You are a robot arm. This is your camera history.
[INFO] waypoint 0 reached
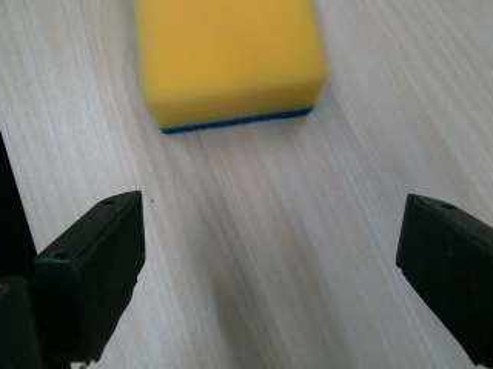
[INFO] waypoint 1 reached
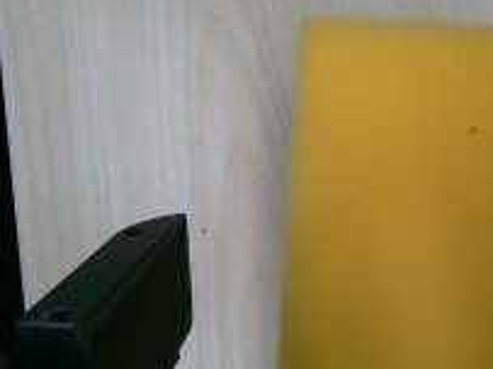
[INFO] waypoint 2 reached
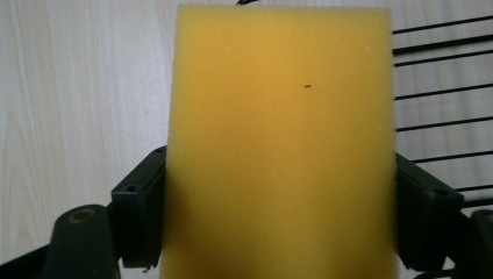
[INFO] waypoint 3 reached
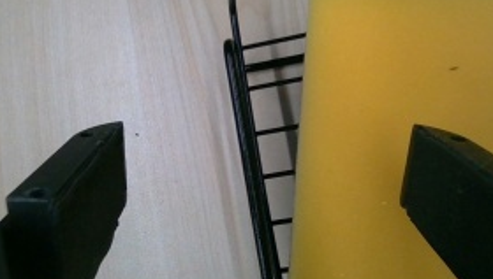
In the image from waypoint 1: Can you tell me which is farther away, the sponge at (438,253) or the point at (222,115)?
point at (222,115)
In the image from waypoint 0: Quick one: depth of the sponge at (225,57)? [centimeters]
12.4
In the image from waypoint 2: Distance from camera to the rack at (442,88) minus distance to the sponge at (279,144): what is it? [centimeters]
8.8
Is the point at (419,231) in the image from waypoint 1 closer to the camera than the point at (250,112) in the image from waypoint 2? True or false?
false
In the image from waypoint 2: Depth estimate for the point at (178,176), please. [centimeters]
7.7
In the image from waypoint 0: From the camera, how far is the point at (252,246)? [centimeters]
14.5
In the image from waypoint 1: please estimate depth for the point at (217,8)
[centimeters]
17.1
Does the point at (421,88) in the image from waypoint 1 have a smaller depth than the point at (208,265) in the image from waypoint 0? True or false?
true
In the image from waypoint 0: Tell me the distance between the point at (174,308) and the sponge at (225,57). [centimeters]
10.3
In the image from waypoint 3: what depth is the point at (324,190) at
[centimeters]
11.7
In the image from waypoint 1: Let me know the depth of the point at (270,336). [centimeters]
15.1
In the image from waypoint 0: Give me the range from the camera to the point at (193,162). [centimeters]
15.2
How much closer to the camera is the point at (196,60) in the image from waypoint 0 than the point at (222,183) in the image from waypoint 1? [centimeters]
3.8
